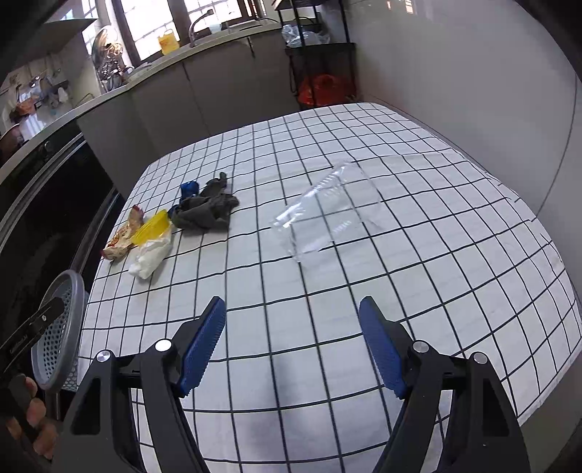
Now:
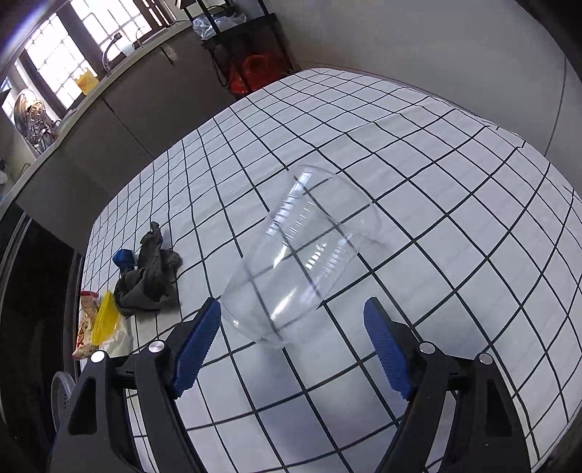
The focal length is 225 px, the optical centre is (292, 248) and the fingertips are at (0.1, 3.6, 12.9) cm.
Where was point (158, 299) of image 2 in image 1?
[216, 218]
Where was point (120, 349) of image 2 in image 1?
[160, 250]
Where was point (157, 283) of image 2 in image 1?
[216, 210]
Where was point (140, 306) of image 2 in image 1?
[197, 222]
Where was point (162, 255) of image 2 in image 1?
[225, 195]
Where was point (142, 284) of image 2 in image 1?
[207, 205]
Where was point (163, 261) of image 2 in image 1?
[225, 198]
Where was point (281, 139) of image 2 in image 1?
[333, 148]
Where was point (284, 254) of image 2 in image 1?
[316, 214]
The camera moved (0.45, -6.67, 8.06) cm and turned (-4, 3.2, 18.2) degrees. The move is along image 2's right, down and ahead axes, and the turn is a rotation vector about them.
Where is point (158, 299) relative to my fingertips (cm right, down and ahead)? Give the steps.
Same point in image 1: (216, 218)
Lens distortion: too large to triangulate
Depth ~ 17.4 cm
Right of the camera ~ -12.2 cm
Down from the camera ~ 4.6 cm
Offset = (right, down, depth) - fingertips = (-12.2, 4.6, 17.4) - (0.1, 3.6, 12.9) = (-12.3, 1.0, 4.5) cm
Would closing now pinch that exact spot? no
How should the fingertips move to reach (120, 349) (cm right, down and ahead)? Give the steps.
Same point in image 1: (160, 250)
Lens distortion: too large to triangulate
Depth ~ 16.8 cm
Right of the camera ~ -18.3 cm
Down from the camera ~ 10.7 cm
Offset = (right, down, depth) - fingertips = (-18.3, 10.7, 16.8) - (0.1, 3.6, 12.9) = (-18.4, 7.1, 3.9) cm
Would closing now pinch that exact spot? no
